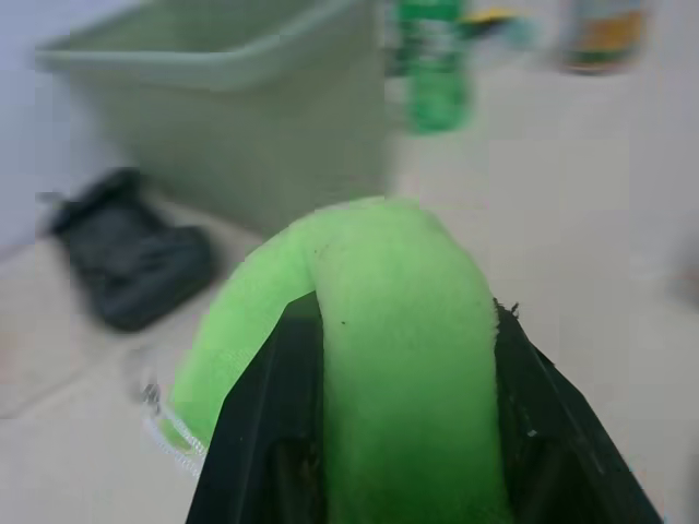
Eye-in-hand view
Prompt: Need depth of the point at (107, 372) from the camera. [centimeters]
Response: The depth is 29.8 centimeters.

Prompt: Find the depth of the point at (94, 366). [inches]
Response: 12.0 inches.

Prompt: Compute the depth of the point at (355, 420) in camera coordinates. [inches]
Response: About 2.7 inches from the camera.

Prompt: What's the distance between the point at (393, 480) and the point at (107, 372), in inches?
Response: Around 11.6 inches.

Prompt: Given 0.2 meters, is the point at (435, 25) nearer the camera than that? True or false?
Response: false

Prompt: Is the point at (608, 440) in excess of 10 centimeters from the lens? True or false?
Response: false

